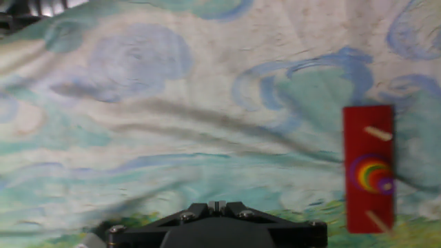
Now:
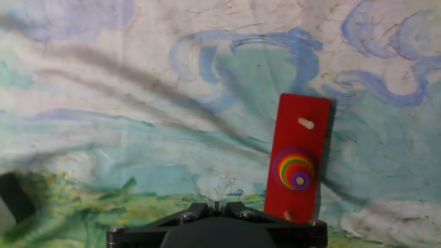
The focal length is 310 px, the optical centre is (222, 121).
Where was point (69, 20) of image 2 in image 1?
[135, 77]
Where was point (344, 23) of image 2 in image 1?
[389, 35]
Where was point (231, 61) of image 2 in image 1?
[290, 87]
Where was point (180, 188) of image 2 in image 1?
[263, 207]
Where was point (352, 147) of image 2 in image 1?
[417, 142]
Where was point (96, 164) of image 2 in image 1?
[184, 199]
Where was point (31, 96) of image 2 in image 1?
[112, 151]
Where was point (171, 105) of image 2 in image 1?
[242, 136]
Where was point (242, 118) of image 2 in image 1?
[310, 135]
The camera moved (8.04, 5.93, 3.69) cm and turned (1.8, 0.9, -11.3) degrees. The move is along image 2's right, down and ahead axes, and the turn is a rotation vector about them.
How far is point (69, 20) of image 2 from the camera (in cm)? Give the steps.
Match in image 1: (135, 77)
Lens distortion: small
Corrected for the turn = (135, 77) rotated by (-1.8, -0.9, 11.3) degrees = (140, 70)
Disparity in x = 140 - 69 = 71 px
Pixels from centre = 140 - 222 = -82 px
Depth = (focal length × move right - pixels from centre × move ahead) / disparity = (310 × 8.04 - (-82) × 3.69) / 71 = (2492.4 - (-302.58)) / 71 = 2794.98 / 71 = 39.4 cm
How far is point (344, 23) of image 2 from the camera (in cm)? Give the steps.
Match in image 1: (389, 35)
Lens distortion: small
Corrected for the turn = (389, 35) rotated by (-1.8, -0.9, 11.3) degrees = (394, 79)
Disparity in y = 79 - 23 = 56 px
Pixels from centre = 79 - 121 = -42 px
Depth = (focal length × move down - pixels from centre × move ahead) / disparity = (310 × 5.93 - (-42) × 3.69) / 56 = (1838.3 - (-154.98)) / 56 = 1993.28 / 56 = 35.6 cm
